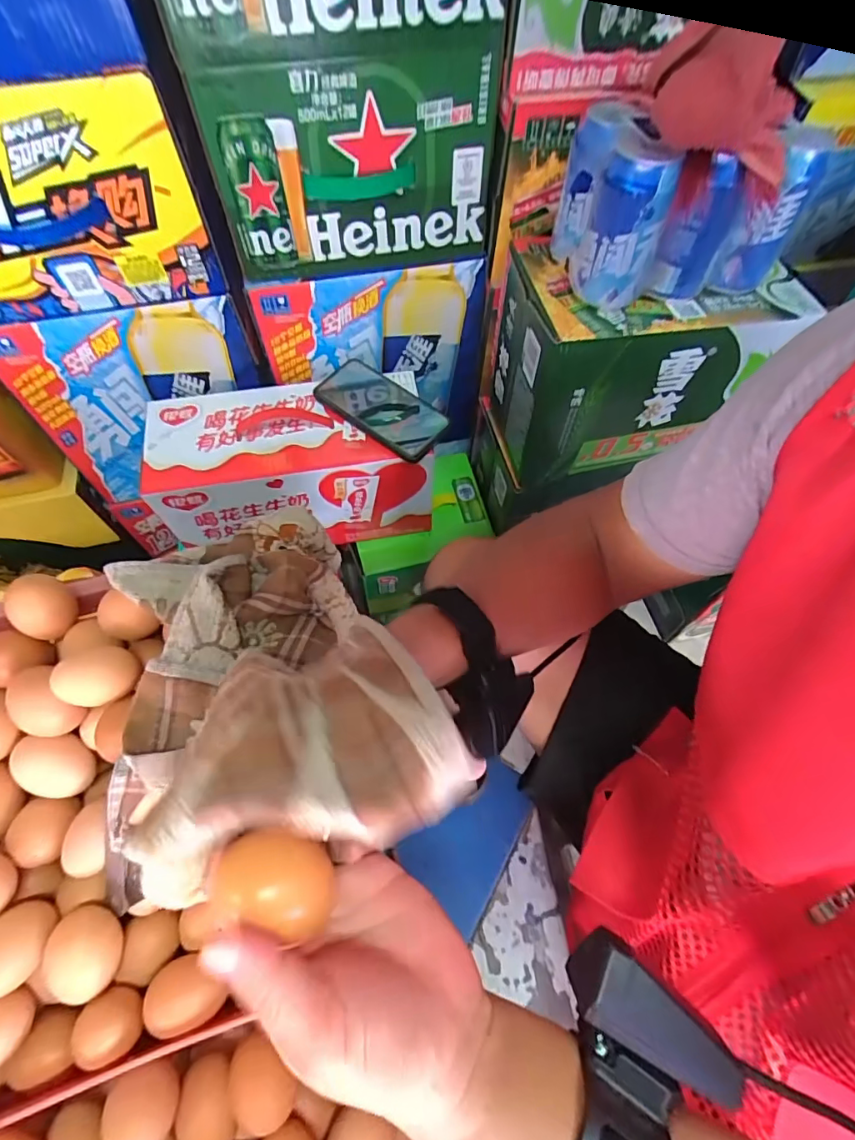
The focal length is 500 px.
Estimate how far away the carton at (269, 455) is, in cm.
64.5
